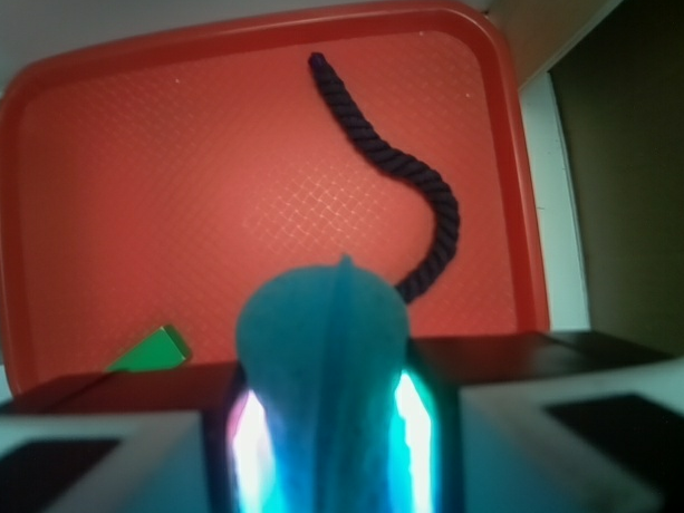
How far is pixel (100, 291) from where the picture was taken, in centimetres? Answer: 26.7 centimetres
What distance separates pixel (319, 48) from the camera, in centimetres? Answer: 27.5 centimetres
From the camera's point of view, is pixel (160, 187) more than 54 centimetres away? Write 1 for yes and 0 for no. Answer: 0
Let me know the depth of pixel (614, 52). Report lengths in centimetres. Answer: 21.4 centimetres
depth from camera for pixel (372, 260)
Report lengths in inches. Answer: 10.7 inches
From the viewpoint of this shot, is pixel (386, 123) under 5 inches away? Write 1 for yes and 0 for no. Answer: 0
